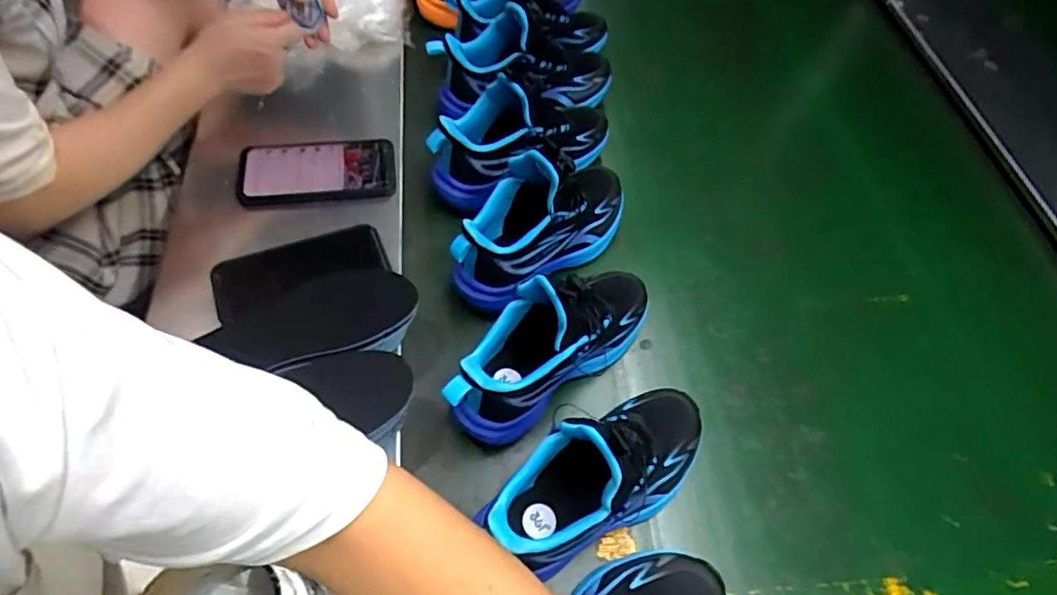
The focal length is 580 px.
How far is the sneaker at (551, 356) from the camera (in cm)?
52.1
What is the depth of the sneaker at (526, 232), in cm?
59.8
